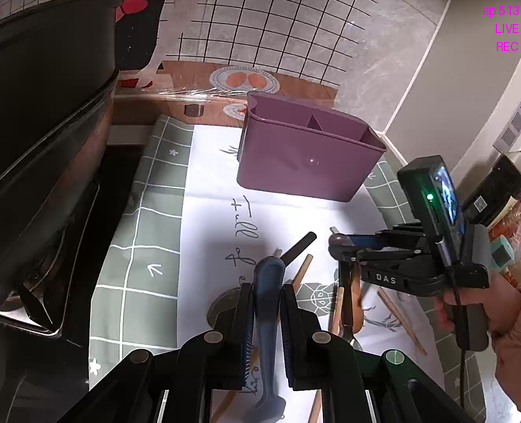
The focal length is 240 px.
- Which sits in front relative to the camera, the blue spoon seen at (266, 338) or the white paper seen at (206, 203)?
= blue spoon
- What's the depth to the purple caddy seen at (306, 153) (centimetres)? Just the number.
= 28.6
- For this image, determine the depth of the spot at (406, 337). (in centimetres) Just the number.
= 22.1
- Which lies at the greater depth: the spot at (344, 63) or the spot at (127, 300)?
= spot at (344, 63)
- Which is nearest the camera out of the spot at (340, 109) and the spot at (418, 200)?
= spot at (418, 200)
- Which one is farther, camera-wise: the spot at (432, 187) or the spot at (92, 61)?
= spot at (432, 187)
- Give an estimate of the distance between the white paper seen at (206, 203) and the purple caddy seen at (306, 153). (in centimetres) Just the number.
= 13.6
